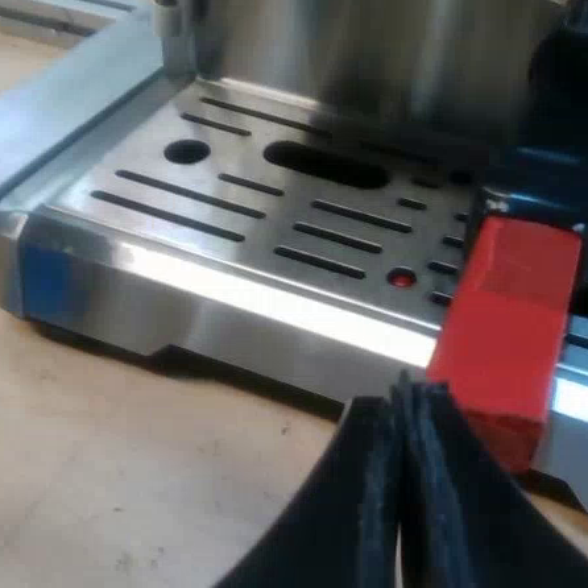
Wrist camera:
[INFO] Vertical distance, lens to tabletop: 0.25 m
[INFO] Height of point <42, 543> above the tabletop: 0.00 m
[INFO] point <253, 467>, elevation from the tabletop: 0.00 m
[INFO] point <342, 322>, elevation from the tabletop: 0.05 m
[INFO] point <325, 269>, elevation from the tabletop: 0.05 m
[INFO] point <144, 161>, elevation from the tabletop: 0.06 m
